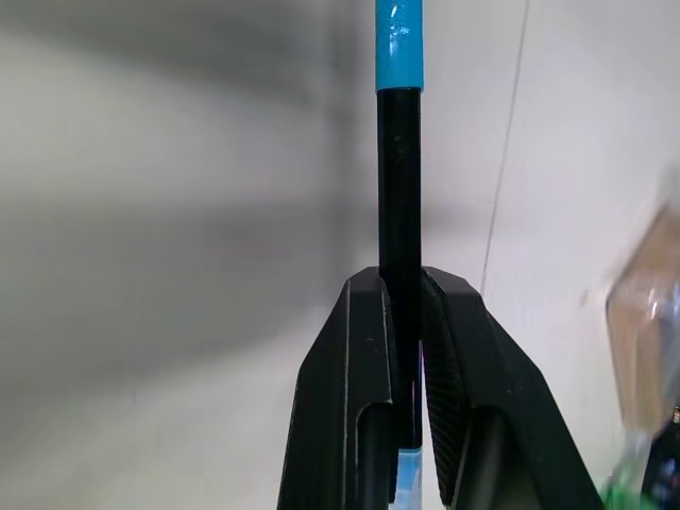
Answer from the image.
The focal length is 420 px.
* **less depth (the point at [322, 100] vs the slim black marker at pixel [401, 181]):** The slim black marker at pixel [401, 181].
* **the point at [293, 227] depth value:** 12.3 cm.
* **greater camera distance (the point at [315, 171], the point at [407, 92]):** The point at [315, 171].
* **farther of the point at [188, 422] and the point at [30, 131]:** The point at [188, 422].
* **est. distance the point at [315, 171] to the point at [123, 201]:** 5.3 cm.
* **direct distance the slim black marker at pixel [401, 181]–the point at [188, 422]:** 8.2 cm.
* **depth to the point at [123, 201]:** 9.3 cm.
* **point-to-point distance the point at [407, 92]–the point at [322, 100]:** 4.0 cm.
